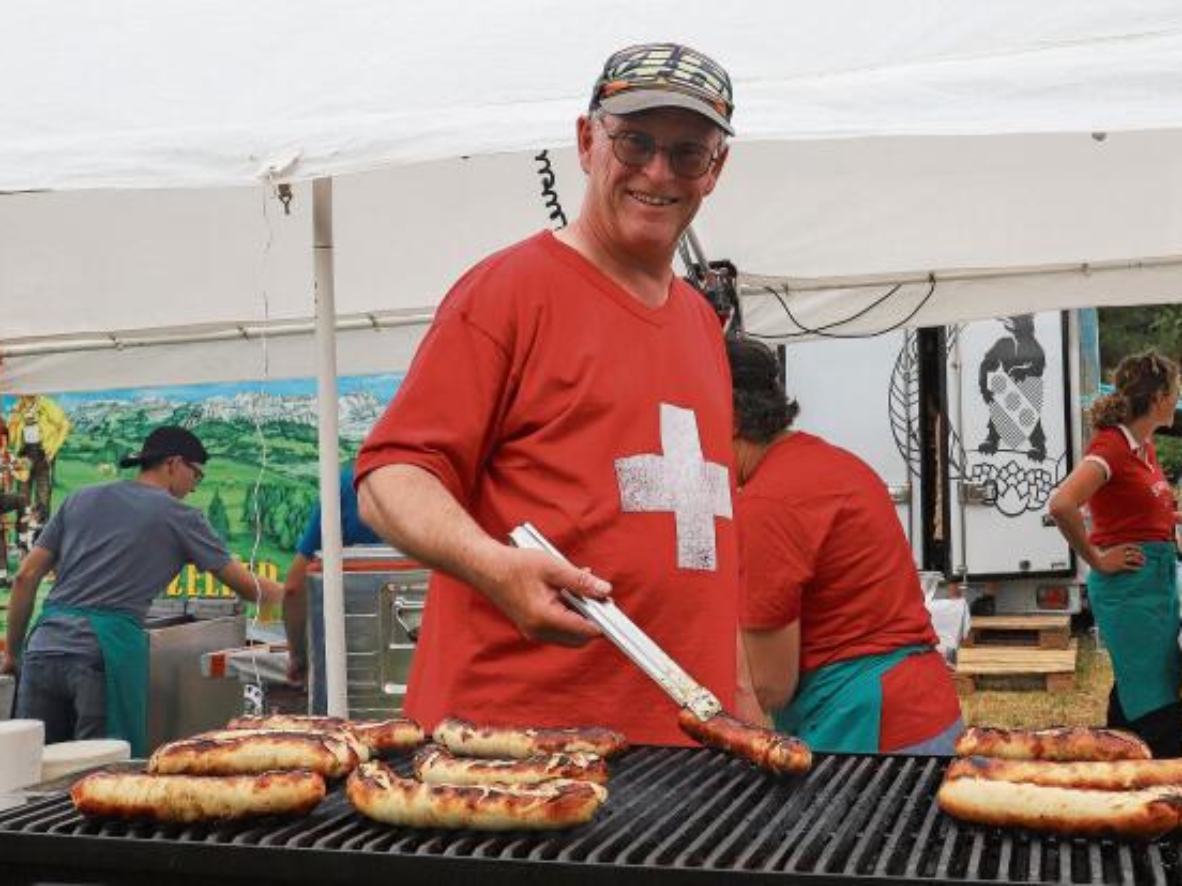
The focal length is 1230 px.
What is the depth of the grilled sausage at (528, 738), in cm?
182.5
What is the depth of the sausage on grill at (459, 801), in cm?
153.2
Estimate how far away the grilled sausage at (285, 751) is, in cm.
188.7
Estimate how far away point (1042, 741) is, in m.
1.79
